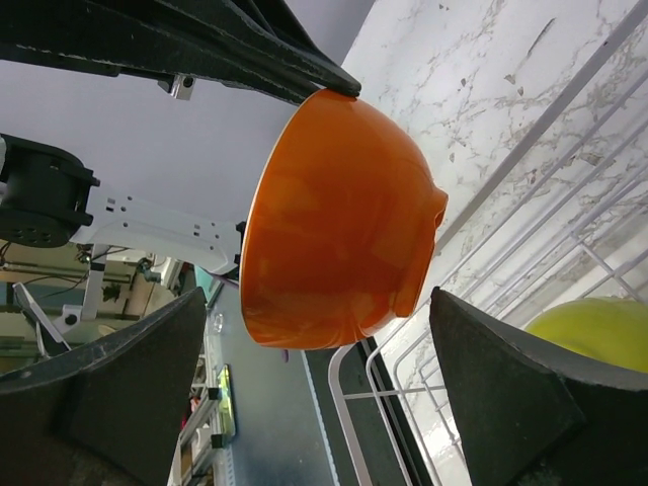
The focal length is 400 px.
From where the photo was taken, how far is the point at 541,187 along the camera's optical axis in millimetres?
337

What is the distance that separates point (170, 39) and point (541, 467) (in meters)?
0.163

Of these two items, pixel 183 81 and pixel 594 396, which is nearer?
pixel 594 396

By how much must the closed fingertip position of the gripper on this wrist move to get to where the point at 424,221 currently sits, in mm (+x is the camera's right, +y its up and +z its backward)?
(37, 29, 12)

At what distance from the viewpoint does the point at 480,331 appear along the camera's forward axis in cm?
10.3

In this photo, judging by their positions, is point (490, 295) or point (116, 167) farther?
point (116, 167)

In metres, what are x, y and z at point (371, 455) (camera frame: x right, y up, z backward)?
(0.057, -0.245, -0.456)

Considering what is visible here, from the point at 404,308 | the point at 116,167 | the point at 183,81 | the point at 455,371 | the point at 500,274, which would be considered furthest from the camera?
the point at 116,167

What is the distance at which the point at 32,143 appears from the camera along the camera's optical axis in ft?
1.322

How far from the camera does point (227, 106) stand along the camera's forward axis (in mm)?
751

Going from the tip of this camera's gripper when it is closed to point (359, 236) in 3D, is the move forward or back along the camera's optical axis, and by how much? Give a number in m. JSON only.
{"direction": "back", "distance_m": 0.019}

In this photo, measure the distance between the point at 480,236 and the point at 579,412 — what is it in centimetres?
33.9

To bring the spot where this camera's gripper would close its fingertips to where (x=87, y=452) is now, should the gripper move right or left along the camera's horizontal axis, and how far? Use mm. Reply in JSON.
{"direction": "left", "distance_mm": 43}

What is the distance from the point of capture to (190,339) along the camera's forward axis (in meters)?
0.132

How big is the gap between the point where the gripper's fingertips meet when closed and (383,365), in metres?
0.355

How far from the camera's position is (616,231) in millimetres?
282

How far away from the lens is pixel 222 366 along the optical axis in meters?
0.937

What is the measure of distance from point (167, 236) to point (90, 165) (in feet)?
1.340

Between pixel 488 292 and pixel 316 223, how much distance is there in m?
0.288

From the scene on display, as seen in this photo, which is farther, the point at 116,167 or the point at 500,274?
the point at 116,167

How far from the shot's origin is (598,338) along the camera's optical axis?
0.702 ft

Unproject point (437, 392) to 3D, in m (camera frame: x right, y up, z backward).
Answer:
(0.116, -0.149, -0.395)

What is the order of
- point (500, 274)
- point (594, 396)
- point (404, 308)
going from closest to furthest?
point (594, 396)
point (404, 308)
point (500, 274)

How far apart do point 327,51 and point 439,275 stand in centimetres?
50.8

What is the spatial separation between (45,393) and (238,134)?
2.578 ft

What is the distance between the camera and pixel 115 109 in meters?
0.701

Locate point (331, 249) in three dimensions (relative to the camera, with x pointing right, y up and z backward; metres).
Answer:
(0.003, -0.002, -0.129)
